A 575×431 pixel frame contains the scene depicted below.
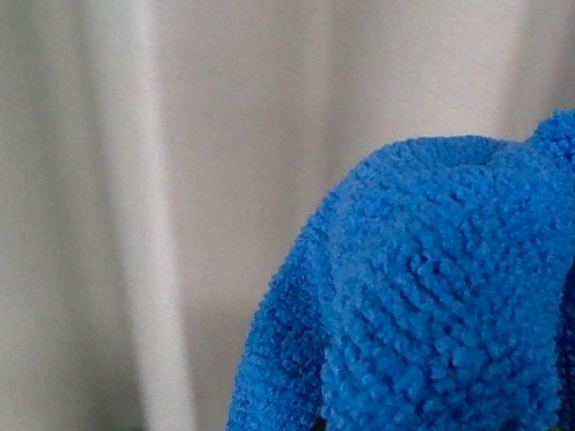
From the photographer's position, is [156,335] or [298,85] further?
[156,335]

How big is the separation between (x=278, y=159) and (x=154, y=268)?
0.105 m

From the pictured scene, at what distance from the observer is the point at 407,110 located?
0.374m

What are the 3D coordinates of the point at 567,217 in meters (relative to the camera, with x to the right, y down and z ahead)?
(0.035, 0.000, 0.077)

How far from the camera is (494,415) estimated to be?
0.063 meters

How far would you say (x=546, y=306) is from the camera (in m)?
0.071

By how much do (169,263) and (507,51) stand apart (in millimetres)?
241

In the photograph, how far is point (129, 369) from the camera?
0.524 metres

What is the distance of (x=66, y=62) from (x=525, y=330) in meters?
0.369

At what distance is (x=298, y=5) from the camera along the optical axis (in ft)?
1.157

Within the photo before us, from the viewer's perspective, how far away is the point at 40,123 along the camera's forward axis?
41.2cm

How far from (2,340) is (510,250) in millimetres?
469

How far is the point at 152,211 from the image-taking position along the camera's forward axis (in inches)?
15.49

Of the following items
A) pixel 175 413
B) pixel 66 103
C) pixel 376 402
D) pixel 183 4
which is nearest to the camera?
pixel 376 402

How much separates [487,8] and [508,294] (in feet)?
1.042

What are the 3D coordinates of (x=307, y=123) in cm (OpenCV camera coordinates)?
(1.3, -5.7, 40.4)

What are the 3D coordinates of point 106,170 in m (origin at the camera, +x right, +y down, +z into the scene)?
(-0.111, -0.028, 0.413)

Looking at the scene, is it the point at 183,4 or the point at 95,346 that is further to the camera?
the point at 95,346

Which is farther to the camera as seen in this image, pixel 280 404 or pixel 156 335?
pixel 156 335

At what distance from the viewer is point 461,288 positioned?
6.5cm

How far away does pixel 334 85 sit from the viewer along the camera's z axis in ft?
1.265

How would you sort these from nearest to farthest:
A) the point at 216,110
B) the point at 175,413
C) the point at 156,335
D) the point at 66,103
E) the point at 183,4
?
the point at 183,4, the point at 216,110, the point at 66,103, the point at 156,335, the point at 175,413
